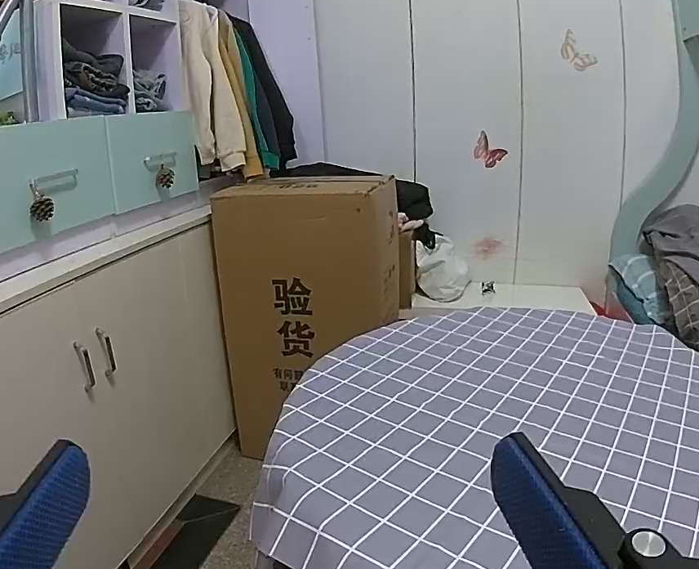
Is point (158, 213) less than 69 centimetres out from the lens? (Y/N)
N.
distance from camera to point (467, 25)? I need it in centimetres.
163.9 centimetres.
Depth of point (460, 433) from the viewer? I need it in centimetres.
46.6 centimetres.
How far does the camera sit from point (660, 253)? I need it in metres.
1.432 metres.
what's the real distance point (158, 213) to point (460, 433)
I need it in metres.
1.057 metres.
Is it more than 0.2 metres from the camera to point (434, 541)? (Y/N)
Y.
